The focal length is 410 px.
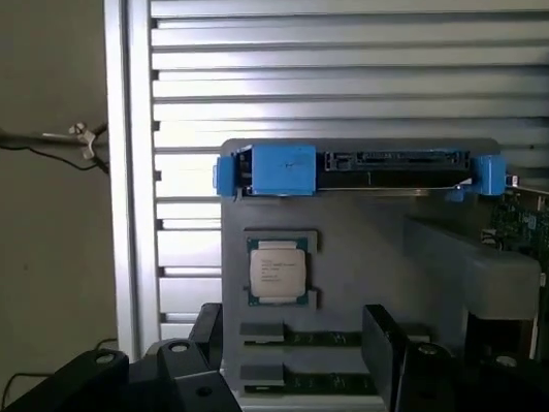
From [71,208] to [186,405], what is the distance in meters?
1.213

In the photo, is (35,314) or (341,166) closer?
(341,166)

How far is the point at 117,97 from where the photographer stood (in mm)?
314

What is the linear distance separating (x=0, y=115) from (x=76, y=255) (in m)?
0.458

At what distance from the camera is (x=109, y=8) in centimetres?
30.5

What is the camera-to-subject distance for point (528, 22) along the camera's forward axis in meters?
0.311

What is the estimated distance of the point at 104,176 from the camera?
1.134 m

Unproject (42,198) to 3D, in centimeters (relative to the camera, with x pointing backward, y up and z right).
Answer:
(-115.0, 2.1, -67.3)

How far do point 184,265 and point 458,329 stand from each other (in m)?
0.224

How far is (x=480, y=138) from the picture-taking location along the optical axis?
0.319 m

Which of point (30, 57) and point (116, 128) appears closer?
point (116, 128)

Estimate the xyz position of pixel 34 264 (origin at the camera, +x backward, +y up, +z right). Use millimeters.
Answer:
(-1173, -174, -710)

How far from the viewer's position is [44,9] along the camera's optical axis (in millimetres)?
1086

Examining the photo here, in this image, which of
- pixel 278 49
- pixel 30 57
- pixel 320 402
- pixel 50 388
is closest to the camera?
pixel 50 388

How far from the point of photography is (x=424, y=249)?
0.891ft

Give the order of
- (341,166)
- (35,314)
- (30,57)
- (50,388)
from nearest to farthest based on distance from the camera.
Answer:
(50,388), (341,166), (30,57), (35,314)

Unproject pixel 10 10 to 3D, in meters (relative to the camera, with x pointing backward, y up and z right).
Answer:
(-1.089, 0.546, -0.737)

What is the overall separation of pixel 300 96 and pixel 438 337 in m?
0.220

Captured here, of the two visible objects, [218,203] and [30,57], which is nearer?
[218,203]

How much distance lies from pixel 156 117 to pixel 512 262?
0.855 ft

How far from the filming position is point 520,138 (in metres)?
0.322

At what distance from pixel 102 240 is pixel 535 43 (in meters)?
1.117

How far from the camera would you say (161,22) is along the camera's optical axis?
31.3 centimetres
